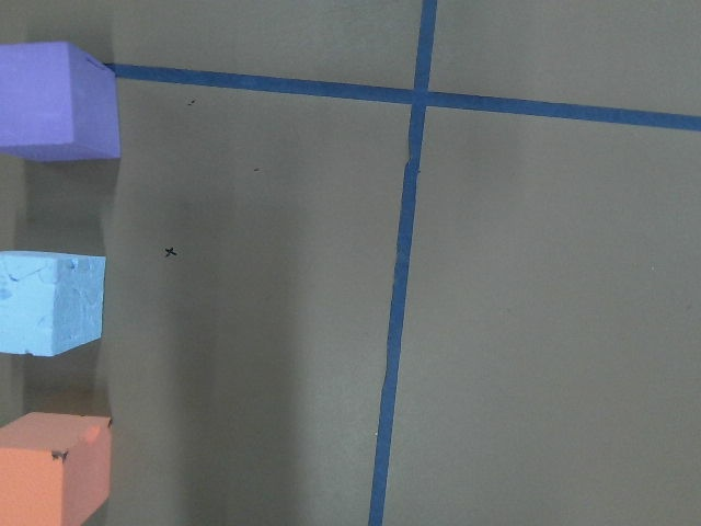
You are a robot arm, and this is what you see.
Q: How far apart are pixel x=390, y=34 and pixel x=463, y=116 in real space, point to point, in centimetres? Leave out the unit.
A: 7.7
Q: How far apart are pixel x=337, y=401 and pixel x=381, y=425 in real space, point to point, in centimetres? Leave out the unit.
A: 3.6
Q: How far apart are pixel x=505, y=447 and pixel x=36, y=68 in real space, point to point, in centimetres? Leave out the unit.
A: 39.4
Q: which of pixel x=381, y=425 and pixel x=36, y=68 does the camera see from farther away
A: pixel x=381, y=425
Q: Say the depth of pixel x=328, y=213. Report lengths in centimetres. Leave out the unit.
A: 35.9
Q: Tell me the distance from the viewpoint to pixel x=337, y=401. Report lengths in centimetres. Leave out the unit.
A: 36.6
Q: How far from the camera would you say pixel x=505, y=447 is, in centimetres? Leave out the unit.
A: 36.7
